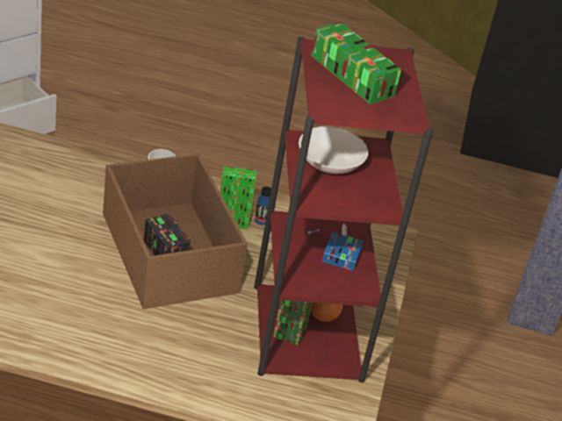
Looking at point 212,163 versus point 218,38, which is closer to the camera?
point 212,163

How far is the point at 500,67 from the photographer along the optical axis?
459.8 centimetres

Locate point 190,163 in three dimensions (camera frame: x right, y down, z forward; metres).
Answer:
(-0.244, -0.127, 3.301)

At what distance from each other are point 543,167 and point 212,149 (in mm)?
1314

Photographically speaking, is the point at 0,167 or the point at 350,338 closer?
the point at 350,338

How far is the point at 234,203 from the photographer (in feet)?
10.788

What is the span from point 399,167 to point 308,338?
1814 mm

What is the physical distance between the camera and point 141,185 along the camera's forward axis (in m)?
3.286

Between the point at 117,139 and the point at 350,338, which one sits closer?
the point at 350,338

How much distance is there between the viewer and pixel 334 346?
302.7 cm

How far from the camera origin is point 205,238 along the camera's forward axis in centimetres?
329.0

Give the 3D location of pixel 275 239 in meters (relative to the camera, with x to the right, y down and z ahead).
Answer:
(-0.014, 0.071, 2.925)

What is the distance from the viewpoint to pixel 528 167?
15.864 feet

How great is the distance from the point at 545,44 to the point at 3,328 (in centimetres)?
244.3

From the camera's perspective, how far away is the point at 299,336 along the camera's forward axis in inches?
117.81

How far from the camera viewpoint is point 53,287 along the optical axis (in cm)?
306.6

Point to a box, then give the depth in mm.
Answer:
[356, 62], 2528 mm

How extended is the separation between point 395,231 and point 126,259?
784 millimetres
